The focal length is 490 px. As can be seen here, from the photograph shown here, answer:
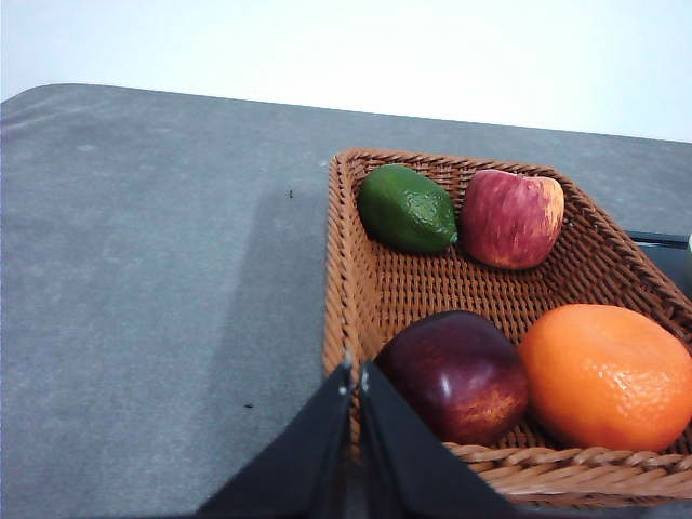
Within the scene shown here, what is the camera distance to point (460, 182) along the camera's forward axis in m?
0.412

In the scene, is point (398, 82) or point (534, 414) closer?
point (534, 414)

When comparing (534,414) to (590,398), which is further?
(534,414)

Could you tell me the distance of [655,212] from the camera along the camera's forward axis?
0.521 m

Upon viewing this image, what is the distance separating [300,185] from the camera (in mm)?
484

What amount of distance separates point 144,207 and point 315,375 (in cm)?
23.4

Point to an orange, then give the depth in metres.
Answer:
[606,374], 0.208 metres

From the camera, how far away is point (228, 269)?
35.4 centimetres

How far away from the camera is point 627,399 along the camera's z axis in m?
0.203

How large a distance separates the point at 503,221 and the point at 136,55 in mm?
551

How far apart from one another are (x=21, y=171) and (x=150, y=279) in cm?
21.5

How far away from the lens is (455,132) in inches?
26.85

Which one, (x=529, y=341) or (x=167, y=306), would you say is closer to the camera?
(x=529, y=341)

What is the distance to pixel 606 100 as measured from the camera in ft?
2.329

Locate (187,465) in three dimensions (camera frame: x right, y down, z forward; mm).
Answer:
(-79, 94, 225)

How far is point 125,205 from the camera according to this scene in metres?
0.413

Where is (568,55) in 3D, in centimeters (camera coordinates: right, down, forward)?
(28.2, -27.6, 67.0)

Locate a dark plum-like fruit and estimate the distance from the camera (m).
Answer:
(460,374), 0.198 m

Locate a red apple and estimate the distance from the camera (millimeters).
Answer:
(510, 216), 332 millimeters

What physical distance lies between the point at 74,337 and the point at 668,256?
463 mm
